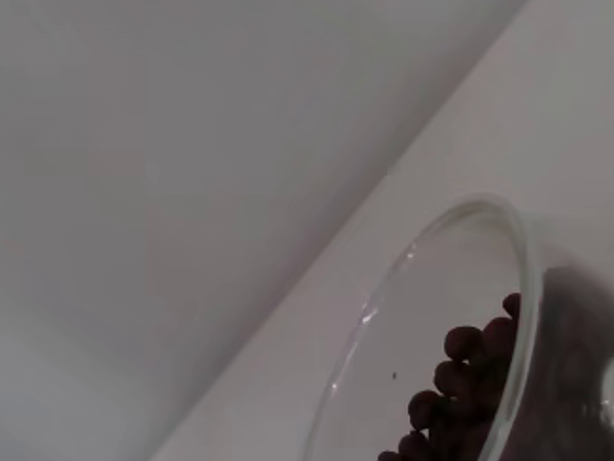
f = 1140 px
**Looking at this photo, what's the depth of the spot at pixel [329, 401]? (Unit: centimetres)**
26.2 cm

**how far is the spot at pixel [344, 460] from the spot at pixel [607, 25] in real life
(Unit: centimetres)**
21.3 cm

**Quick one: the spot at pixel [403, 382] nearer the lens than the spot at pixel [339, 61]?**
yes

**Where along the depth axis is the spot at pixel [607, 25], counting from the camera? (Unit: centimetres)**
40.0 cm

